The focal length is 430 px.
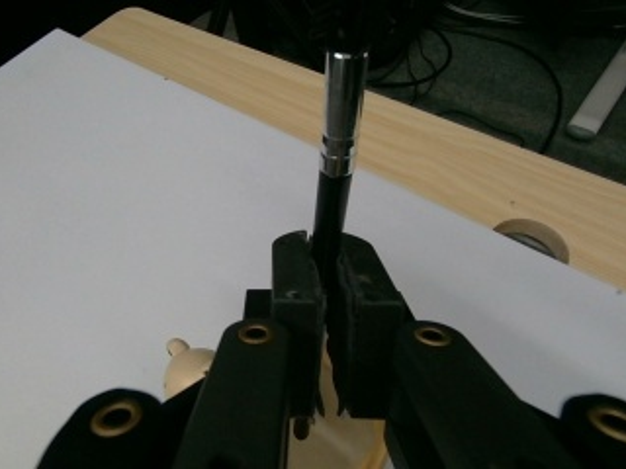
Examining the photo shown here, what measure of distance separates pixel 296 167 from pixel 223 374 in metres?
0.278

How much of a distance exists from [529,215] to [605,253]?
0.049 meters

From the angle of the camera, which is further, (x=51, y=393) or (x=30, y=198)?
(x=30, y=198)

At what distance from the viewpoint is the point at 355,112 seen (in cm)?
7.3

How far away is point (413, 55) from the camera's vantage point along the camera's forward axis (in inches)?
52.39

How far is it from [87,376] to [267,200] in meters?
0.168

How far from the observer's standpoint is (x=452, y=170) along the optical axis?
0.338 meters

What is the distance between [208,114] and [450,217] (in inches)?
8.77

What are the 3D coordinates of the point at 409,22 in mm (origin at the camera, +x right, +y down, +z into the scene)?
(288, -639, 1303)

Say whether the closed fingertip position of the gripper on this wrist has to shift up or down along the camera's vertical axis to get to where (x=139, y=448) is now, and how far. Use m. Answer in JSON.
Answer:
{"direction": "down", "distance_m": 0.020}

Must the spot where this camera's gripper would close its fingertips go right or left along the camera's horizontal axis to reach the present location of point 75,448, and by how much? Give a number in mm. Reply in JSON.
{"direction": "left", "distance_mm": 28}

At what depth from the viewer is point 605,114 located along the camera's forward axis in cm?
107.9

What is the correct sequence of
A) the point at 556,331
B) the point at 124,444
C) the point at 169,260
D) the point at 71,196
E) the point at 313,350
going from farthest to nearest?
the point at 71,196, the point at 169,260, the point at 556,331, the point at 313,350, the point at 124,444

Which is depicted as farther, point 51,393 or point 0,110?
point 0,110

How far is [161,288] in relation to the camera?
284 millimetres

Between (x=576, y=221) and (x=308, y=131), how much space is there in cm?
21.3

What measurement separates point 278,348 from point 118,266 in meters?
0.267

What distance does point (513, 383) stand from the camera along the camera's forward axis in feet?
0.768

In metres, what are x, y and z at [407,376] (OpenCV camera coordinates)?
(0.014, 0.021, 0.066)

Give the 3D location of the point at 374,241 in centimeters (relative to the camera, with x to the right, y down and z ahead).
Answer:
(4.0, 0.5, 28.8)

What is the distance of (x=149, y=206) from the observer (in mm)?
323

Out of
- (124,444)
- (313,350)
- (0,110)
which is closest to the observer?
(124,444)

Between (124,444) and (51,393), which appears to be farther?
(51,393)

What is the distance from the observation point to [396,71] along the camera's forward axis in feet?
4.288

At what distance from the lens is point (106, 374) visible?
25.5 cm

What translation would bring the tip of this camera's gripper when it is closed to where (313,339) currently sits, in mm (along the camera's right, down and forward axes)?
(1, 13, -35)

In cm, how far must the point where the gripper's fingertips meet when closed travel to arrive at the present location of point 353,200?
19.9
